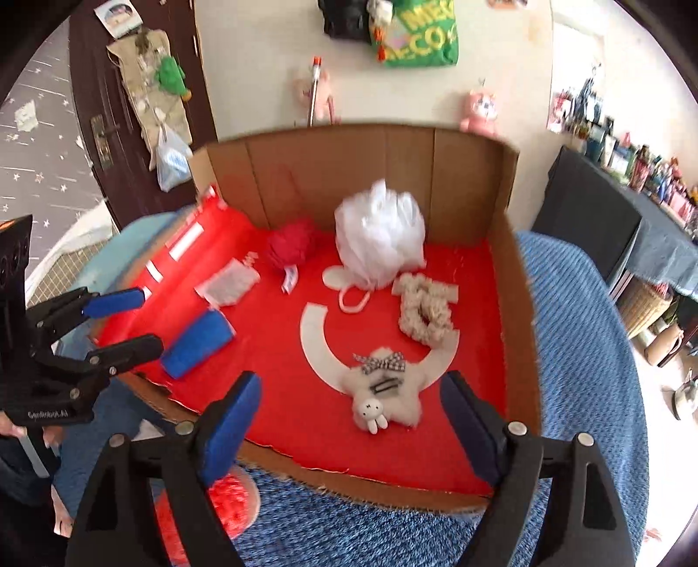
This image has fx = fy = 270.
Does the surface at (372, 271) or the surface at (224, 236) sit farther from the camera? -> the surface at (224, 236)
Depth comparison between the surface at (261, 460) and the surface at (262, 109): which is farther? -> the surface at (262, 109)
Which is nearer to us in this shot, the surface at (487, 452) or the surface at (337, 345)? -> the surface at (487, 452)
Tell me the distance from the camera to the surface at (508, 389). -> about 5.7 inches
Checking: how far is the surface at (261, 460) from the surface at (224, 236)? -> about 11.0 inches
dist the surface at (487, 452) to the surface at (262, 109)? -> about 60.3 inches
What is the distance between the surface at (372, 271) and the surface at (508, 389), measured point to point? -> about 6.1 inches
